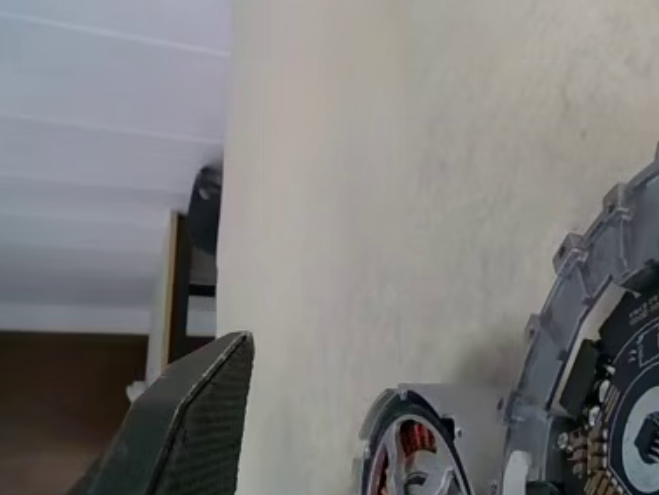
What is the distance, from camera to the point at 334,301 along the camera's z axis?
36.8cm

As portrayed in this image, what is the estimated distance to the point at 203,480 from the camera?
0.084 m

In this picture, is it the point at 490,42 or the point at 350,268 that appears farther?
the point at 350,268

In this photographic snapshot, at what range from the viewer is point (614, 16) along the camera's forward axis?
0.544 feet

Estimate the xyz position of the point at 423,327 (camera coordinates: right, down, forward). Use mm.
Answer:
(35, 30, 254)

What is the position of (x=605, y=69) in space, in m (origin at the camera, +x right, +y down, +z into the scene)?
(0.070, -0.045, 0.168)

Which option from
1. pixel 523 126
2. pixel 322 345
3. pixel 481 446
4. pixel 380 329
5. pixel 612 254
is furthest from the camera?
pixel 322 345

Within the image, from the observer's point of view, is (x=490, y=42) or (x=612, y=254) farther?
(x=490, y=42)

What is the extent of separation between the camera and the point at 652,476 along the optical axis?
99 mm

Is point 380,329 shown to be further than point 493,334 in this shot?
Yes

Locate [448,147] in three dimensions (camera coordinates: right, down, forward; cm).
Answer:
(4.4, -3.6, 24.9)

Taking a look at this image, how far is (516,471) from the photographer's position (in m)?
0.125

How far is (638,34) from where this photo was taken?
157mm

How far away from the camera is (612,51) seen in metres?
0.165

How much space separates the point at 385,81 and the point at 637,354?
0.233 metres

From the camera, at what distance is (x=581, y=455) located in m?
0.117

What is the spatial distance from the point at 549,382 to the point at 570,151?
0.076m

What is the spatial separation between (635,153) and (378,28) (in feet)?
0.683

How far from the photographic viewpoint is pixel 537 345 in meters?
0.132

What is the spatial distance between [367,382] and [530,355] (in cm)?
18.0

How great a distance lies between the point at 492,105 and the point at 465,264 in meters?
0.053

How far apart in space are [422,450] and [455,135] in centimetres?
12.2

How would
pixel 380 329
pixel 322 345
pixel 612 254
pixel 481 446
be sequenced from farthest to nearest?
pixel 322 345, pixel 380 329, pixel 481 446, pixel 612 254
